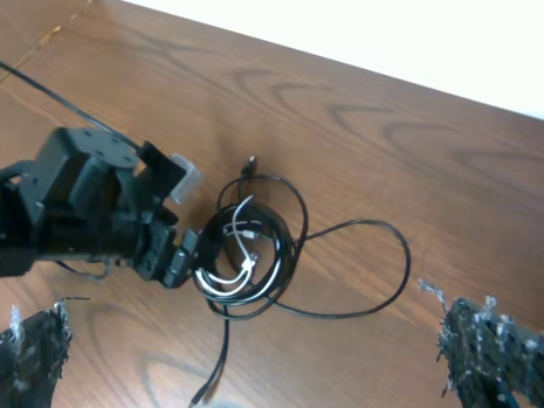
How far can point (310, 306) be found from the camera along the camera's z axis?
0.484 metres

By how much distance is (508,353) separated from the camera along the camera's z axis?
0.246 ft

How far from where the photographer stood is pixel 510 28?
0.486m

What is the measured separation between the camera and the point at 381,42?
60.4cm

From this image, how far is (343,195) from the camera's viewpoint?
55.2 cm

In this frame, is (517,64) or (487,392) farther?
(517,64)

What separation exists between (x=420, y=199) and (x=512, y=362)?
48.6 cm

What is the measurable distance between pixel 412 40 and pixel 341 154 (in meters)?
0.195

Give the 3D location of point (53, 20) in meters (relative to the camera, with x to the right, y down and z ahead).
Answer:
(-0.526, -0.442, 0.868)

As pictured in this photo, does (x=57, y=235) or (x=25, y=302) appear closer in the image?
(x=57, y=235)

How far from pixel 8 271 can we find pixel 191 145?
393mm

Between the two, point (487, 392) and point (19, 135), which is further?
point (19, 135)

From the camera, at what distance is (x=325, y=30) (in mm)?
645

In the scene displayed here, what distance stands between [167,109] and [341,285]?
443mm

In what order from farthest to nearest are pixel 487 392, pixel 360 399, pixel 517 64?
pixel 517 64
pixel 360 399
pixel 487 392

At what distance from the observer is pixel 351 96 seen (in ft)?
2.091

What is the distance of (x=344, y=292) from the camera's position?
0.487m

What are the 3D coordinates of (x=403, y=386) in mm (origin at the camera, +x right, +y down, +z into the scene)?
(144, 202, 429)

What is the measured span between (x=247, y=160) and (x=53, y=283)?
354 millimetres

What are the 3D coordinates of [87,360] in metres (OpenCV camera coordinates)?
(-0.249, 0.211, 0.490)

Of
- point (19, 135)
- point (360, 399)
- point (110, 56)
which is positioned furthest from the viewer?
point (110, 56)

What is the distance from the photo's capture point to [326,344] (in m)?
0.461

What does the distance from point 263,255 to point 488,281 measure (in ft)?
0.903
